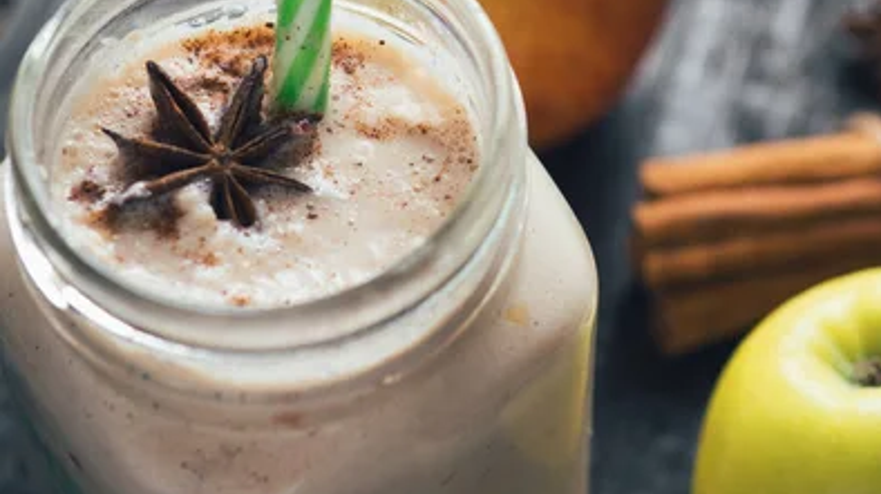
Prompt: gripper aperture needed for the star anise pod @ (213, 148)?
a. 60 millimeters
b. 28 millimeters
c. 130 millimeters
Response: b

